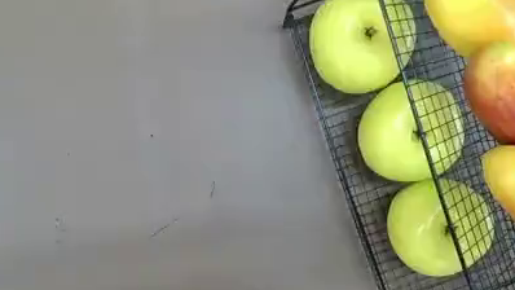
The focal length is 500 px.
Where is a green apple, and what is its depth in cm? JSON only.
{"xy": [350, 40], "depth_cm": 50.1}
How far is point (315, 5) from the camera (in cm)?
59.6
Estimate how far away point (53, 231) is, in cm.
61.1
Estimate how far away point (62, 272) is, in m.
0.615
